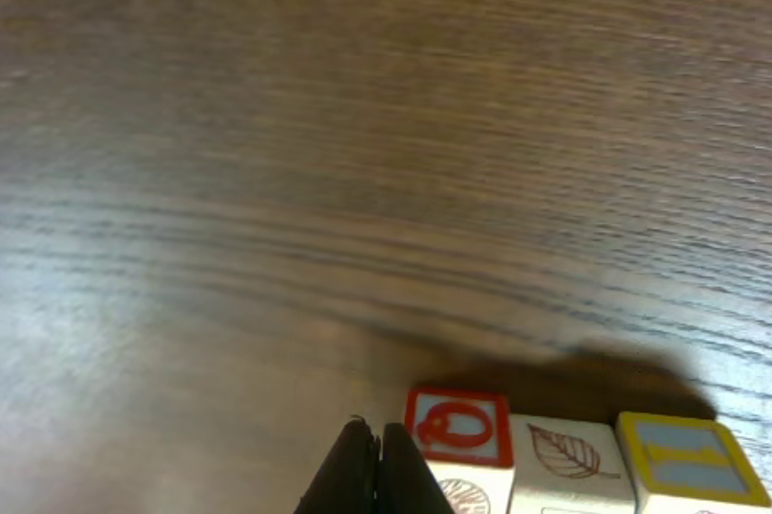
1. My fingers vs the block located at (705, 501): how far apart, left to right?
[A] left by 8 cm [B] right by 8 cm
B
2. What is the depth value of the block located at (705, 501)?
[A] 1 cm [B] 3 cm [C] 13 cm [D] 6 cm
C
